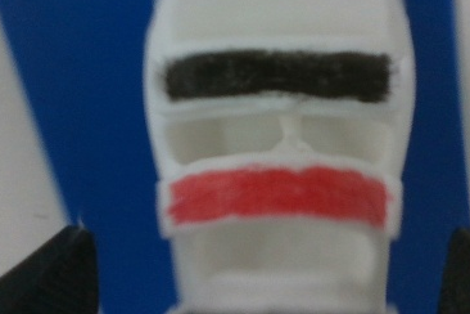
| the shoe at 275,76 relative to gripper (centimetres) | right 0.1 / up 3.8 / forward 0.8 |
